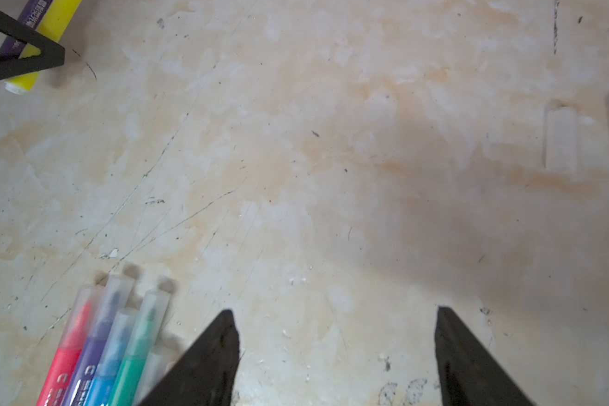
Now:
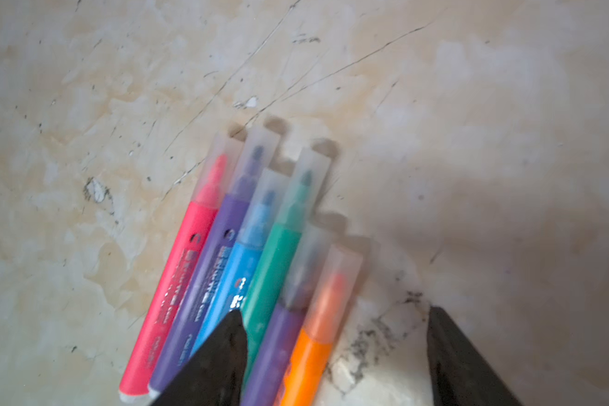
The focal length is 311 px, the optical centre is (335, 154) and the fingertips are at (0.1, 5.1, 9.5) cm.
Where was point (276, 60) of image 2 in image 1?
[132, 218]
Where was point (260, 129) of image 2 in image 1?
[119, 275]
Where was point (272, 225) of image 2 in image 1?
[123, 357]
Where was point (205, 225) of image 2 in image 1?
[70, 365]
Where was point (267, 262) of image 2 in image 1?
[119, 388]
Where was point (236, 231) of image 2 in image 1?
[95, 366]
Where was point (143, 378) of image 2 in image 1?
out of view
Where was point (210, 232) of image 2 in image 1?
[74, 370]
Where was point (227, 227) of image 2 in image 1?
[88, 364]
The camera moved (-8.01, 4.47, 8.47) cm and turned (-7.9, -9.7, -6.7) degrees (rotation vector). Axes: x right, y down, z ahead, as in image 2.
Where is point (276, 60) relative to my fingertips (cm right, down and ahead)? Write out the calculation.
Same point in image 1: (132, 218)
Lens distortion: small, but non-square pixels can throw off triangulation
Estimated depth ≈ 17.6 cm
Right of the camera ≈ -3.4 cm
Down from the camera ≈ -5.0 cm
From the fingertips = (right, down, depth) − fingertips = (-3.4, -5.0, 17.6) − (0.1, 5.1, 9.5) = (-3.5, -10.1, 8.1) cm
Is that point where the fingertips would close? no
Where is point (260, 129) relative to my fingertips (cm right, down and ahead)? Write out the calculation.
Same point in image 1: (119, 275)
Lens distortion: small
Corrected for the turn = (119, 275) rotated by (7.9, 9.7, 6.7) degrees = (187, 200)
Parallax in x = 187 − 260 = -73 px
Pixels from centre = 187 − 335 = -148 px
Depth = (focal length × move right − pixels from centre × move ahead) ÷ parallax = (311 × (-8.01) − (-148) × 8.47) ÷ (-73) = (-2491.11 − (-1253.56)) ÷ (-73) = -1237.55 ÷ (-73) = 17.0 cm
Right of the camera = (x − centre x) × depth ÷ focal length = (260 − 335) × 17.0 ÷ 311 = -4.1 cm
Down from the camera = (y − centre y) × depth ÷ focal length = (129 − 154) × 17.0 ÷ 311 = -1.4 cm
From the fingertips = (right, down, depth) − fingertips = (-4.1, -1.4, 17.0) − (0.1, 5.1, 9.5) = (-4.2, -6.5, 7.5) cm
Is that point where the fingertips would close? no
